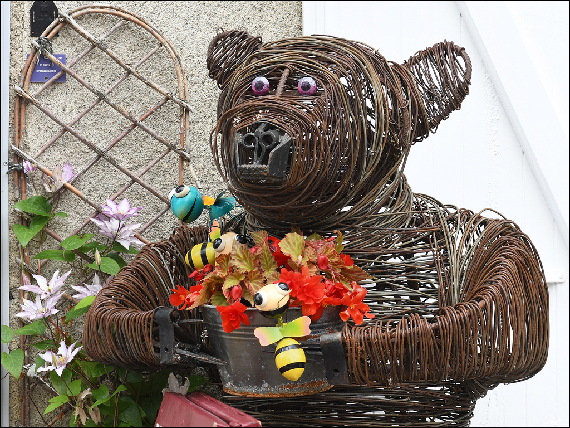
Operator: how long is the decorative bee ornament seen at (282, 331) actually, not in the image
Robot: Approx. 0.19 m.
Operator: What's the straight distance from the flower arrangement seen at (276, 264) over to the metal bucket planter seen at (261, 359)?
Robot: Approx. 0.20 m.
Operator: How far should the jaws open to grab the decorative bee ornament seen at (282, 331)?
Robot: Approx. 0.11 m.
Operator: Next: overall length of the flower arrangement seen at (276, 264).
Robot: Approx. 0.40 m.
